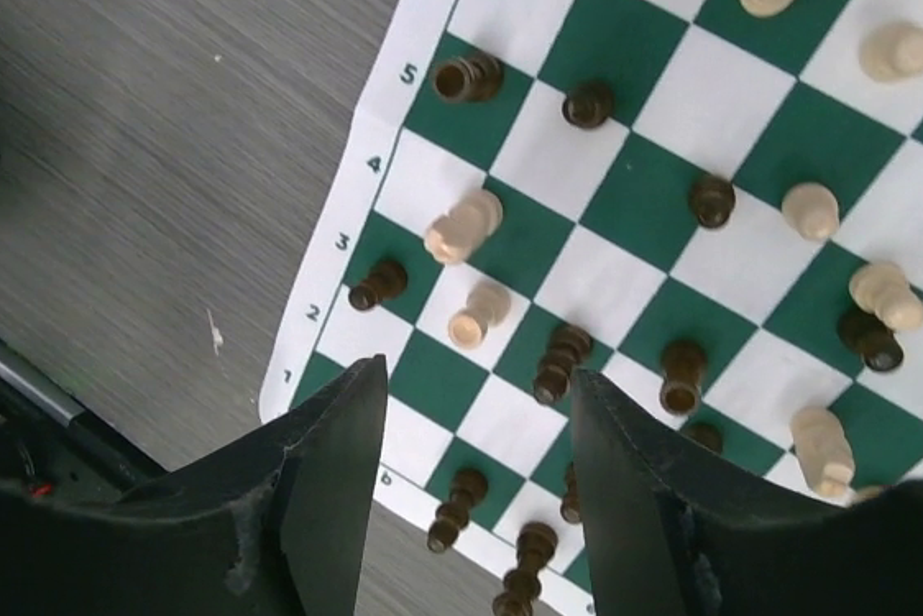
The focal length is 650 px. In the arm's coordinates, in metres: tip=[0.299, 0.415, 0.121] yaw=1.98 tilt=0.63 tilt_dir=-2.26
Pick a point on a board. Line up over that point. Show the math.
Board: pixel (390, 120)
Spot straight below the gripper: (563, 267)
Gap right in the picture ≈ -0.067 m
Gap up in the picture ≈ 0.052 m
Picture right, in the arm's axes = (cos(yaw), sin(yaw)) = (cos(1.98), sin(1.98)) = (-0.398, 0.917)
Picture up, in the arm's axes = (-sin(yaw), cos(yaw)) = (-0.917, -0.398)
Move = gap right * picture right + gap up * picture up = -0.067 * (-0.398, 0.917) + 0.052 * (-0.917, -0.398) = (-0.021, -0.082) m
New position = tip + move = (0.299, 0.415) + (-0.021, -0.082) = (0.278, 0.333) m
Distance to move = sqrt((-0.021)^2 + (-0.082)^2) = 0.085 m
Lined up before moving (within 0.02 m)? 0.085 >= 0.02, so no
